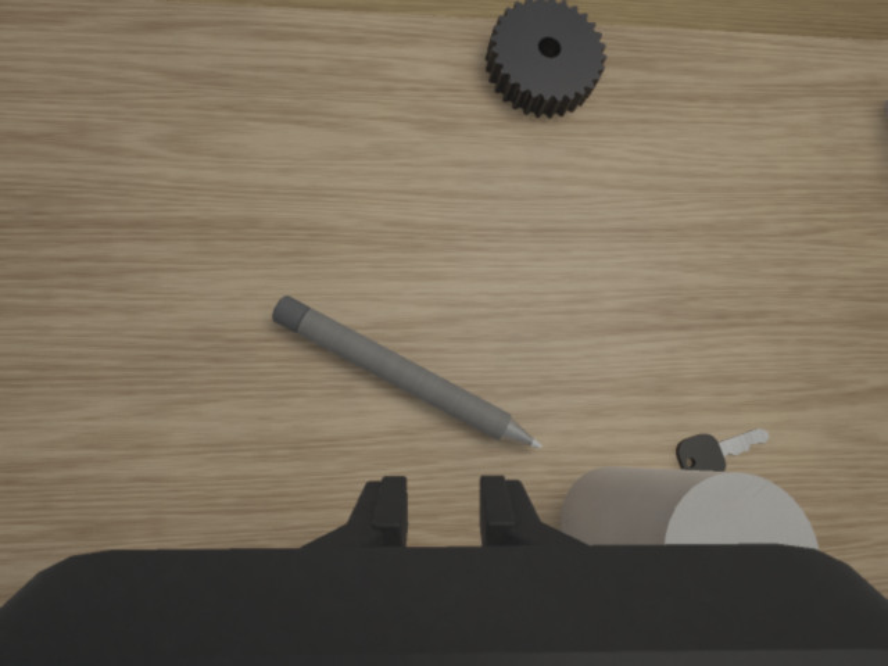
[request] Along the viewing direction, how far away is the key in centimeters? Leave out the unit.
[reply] 24.1
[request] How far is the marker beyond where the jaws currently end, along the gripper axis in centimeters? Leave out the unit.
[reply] 8.5
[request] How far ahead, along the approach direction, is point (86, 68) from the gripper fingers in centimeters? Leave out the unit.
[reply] 13.5
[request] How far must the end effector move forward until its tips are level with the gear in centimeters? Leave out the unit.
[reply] 14.5
